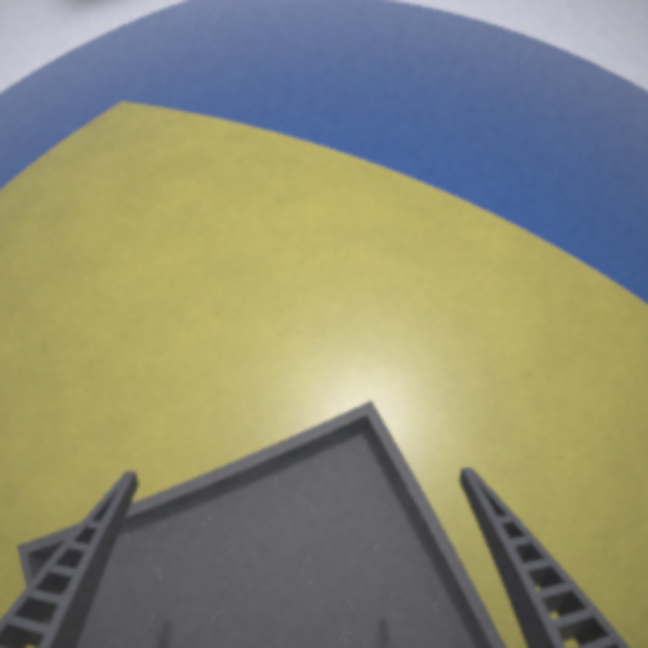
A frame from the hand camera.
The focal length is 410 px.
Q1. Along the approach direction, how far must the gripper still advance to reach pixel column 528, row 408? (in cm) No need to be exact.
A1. around 13 cm

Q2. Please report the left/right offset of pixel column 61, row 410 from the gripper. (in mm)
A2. left 182 mm

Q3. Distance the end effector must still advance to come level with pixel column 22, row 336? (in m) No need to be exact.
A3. around 0.21 m

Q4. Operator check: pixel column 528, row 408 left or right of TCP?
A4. right

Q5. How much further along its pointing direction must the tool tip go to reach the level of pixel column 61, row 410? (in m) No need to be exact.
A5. around 0.15 m

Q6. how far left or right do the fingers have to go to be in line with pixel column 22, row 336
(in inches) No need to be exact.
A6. left 10 in

